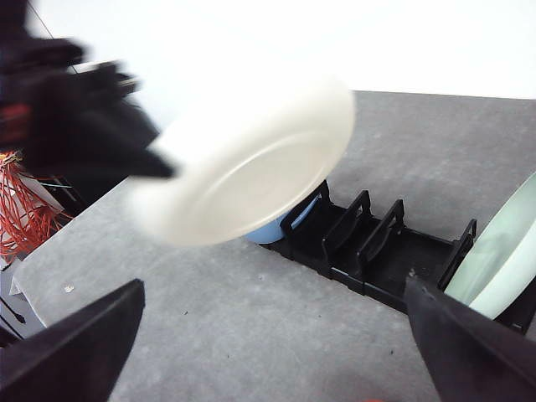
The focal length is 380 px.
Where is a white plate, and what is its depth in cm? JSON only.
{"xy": [252, 151], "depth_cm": 26.3}
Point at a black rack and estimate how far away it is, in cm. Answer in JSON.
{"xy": [365, 251], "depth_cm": 46.5}
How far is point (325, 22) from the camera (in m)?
0.833
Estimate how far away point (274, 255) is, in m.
0.595
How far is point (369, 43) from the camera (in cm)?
79.9
